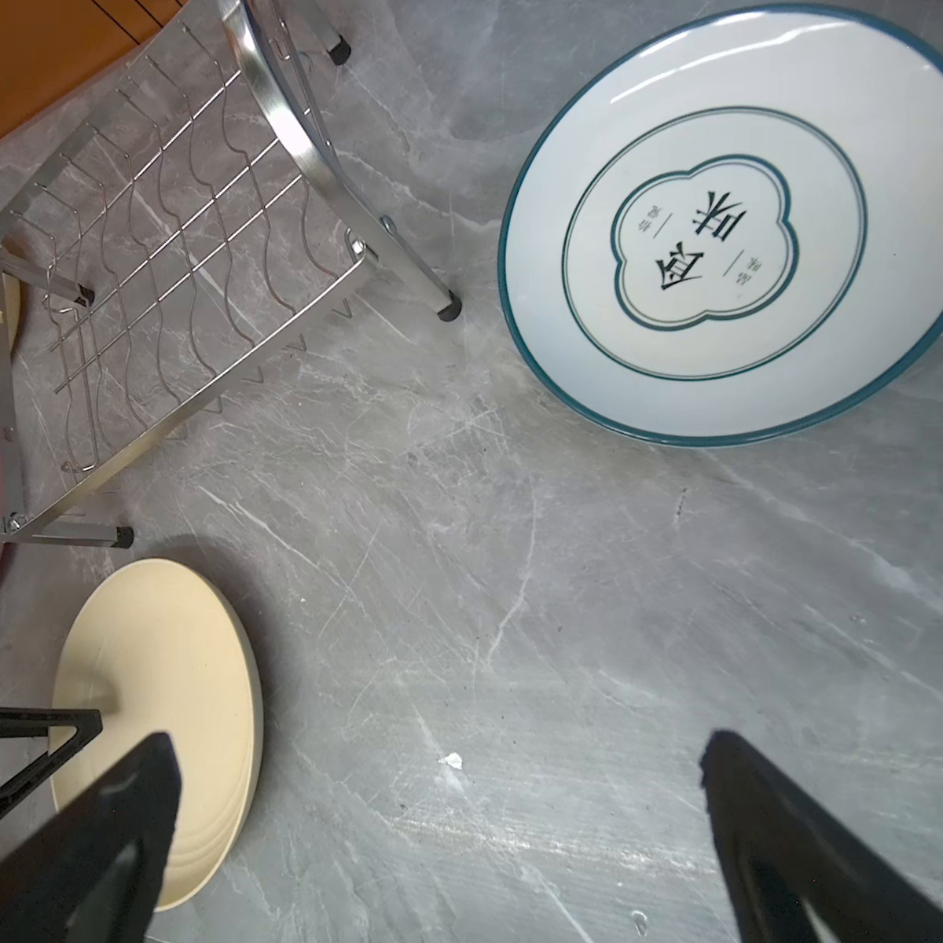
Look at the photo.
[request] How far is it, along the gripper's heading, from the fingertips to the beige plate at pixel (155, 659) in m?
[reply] approx. 0.223 m
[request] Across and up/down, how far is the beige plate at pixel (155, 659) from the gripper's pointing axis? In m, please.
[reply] 0.202 m left, 0.210 m down
